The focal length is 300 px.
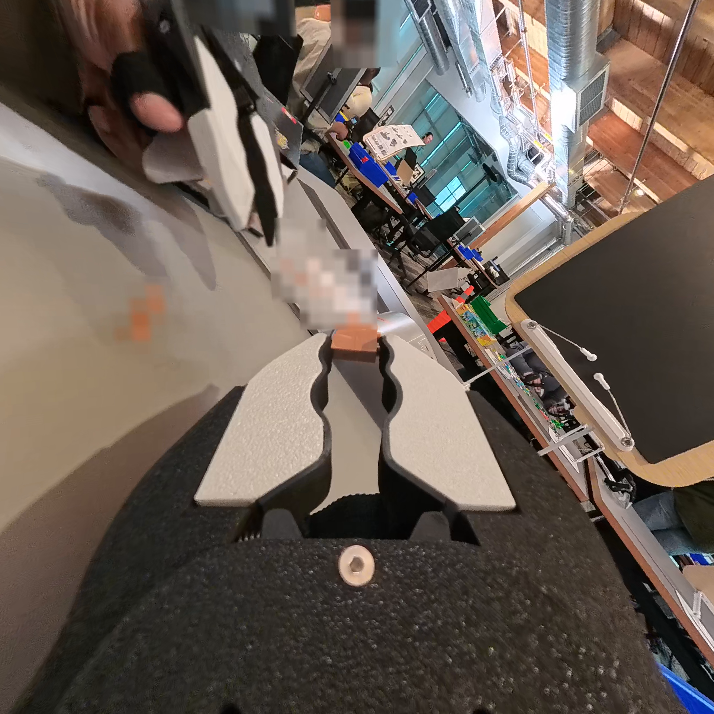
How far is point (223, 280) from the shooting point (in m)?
0.270

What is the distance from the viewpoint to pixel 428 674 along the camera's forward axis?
40 millimetres

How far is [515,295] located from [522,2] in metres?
5.497

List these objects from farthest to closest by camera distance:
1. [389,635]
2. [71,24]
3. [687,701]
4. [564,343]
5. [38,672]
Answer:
1. [564,343]
2. [687,701]
3. [71,24]
4. [38,672]
5. [389,635]

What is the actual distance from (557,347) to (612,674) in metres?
0.487

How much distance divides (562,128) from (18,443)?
5574 millimetres

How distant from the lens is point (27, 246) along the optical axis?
0.556 ft

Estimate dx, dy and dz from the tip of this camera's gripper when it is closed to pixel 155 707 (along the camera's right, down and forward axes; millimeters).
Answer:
(-24, 51, -108)

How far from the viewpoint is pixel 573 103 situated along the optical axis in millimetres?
3270

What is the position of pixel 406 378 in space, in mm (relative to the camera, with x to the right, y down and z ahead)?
(16, 7, 99)

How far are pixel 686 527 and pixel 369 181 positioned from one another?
3302 mm

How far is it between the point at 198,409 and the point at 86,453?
5.6cm

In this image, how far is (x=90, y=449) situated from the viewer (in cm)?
13.8

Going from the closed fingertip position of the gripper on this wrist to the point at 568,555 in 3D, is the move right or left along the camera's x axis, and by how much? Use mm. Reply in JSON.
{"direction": "right", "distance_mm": 40}

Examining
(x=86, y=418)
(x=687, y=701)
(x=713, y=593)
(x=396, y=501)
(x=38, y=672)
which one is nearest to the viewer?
(x=396, y=501)

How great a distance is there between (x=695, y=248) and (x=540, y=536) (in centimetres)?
57.9

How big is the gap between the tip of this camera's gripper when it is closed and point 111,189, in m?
0.250

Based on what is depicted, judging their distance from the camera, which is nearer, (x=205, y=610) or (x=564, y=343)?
(x=205, y=610)

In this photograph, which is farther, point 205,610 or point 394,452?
point 394,452

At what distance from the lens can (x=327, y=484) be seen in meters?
0.076

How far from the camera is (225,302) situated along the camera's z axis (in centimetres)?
25.6

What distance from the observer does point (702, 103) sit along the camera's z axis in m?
3.034

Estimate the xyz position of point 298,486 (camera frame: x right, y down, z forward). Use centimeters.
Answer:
(-1.3, 2.9, 6.8)

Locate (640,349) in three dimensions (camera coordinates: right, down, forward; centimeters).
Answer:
(38.7, -1.1, 40.8)

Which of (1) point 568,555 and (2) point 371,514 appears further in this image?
(2) point 371,514

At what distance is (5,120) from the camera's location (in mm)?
207

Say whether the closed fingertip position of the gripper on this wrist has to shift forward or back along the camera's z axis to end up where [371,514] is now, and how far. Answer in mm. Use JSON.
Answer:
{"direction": "forward", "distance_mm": 91}
